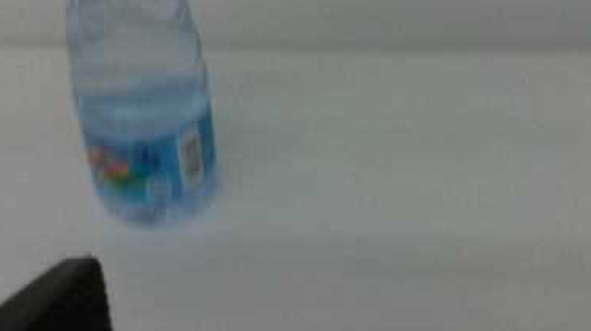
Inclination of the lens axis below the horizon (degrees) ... 37
